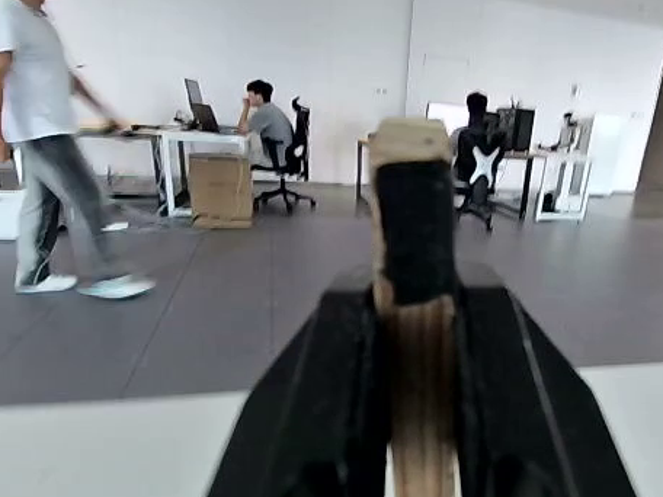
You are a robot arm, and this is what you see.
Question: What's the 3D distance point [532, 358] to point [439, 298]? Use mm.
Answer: 18

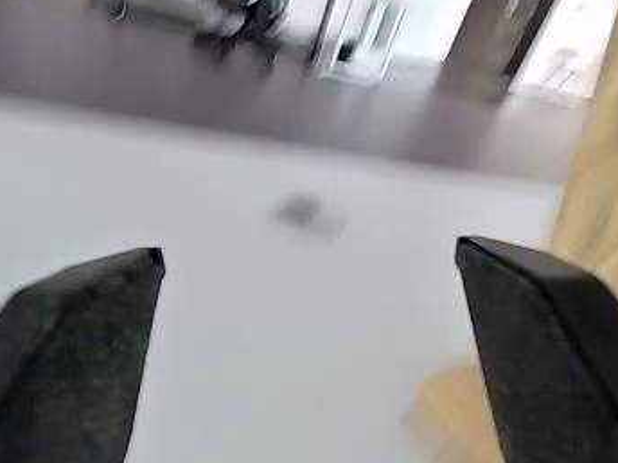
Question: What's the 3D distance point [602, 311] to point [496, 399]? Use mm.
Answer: 23

